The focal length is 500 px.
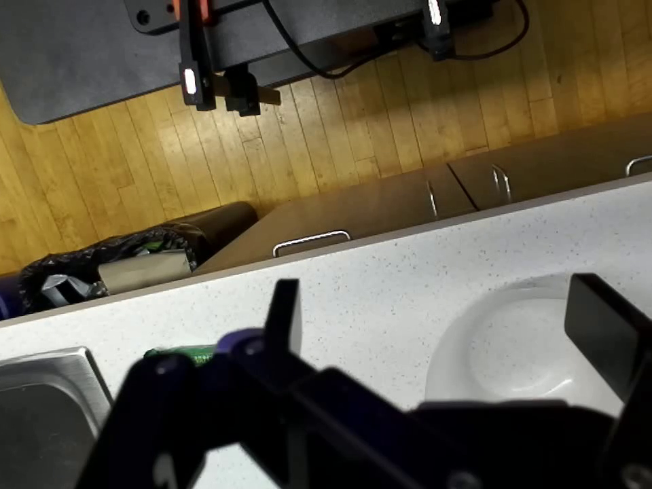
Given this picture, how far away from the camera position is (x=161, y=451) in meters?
0.086

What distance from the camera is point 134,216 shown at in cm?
150.5

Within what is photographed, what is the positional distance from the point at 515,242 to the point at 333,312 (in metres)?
0.199

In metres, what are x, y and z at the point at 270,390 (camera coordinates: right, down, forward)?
(-0.011, 0.029, 0.100)

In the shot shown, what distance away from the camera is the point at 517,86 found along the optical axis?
1234 mm

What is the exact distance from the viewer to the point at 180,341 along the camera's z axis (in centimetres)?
57.0

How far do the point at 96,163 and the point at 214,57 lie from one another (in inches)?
45.72

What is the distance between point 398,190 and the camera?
1.009 meters

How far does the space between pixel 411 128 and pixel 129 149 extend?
2.656 feet

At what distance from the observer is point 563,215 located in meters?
0.466

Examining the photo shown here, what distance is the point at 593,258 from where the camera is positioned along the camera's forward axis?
0.472m

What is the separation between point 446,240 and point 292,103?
3.125 feet

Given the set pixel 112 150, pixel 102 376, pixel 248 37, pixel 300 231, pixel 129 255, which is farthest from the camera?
pixel 112 150

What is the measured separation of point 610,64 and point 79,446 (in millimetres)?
1384

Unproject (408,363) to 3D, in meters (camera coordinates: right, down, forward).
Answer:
(0.089, 0.128, 0.532)

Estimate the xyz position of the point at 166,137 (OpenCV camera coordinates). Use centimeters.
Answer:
(-45.4, -30.5, 142.3)

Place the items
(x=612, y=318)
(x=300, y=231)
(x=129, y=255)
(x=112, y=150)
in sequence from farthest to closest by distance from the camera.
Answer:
(x=112, y=150) → (x=129, y=255) → (x=300, y=231) → (x=612, y=318)

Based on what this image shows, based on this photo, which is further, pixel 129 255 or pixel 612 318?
pixel 129 255

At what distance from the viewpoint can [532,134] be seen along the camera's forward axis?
125.7 centimetres

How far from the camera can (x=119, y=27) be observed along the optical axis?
1.581 feet

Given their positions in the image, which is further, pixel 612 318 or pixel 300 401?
pixel 612 318

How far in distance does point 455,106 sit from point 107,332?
1014mm

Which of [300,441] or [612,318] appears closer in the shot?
[300,441]
